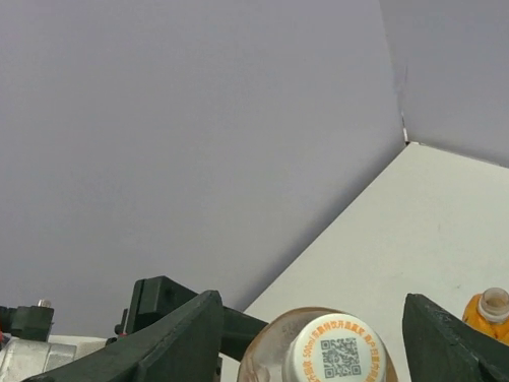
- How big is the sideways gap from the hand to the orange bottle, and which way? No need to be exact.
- 7 inches to the right
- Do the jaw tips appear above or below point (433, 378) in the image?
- above
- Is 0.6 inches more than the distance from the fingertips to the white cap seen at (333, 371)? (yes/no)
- no
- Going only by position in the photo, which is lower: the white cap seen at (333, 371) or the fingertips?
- the white cap seen at (333, 371)
